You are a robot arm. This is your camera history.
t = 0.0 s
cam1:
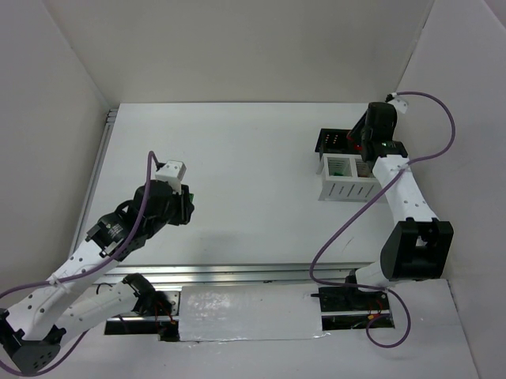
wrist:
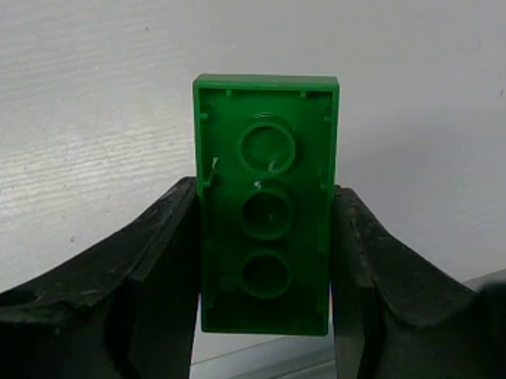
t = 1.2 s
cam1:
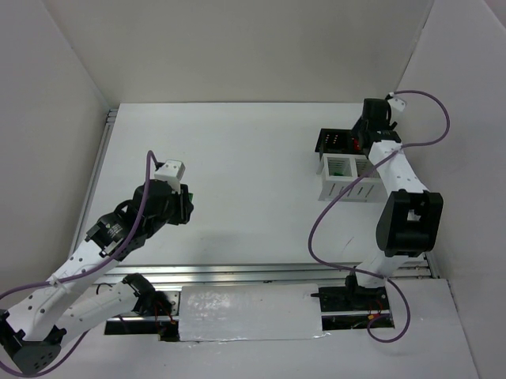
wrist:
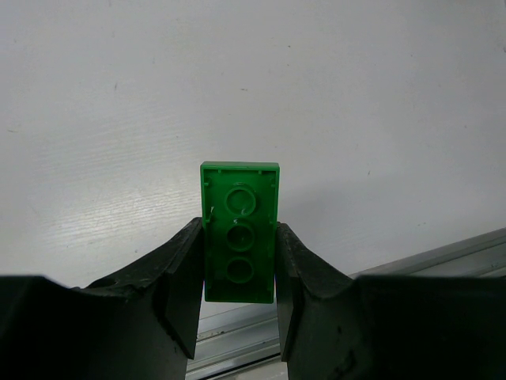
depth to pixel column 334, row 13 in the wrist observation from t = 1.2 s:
38.0 cm.
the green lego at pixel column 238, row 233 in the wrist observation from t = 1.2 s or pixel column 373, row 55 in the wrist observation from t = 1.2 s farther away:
Pixel column 373, row 55 in the wrist observation from t = 1.2 s.
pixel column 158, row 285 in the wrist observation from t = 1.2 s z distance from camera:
7.4 cm.
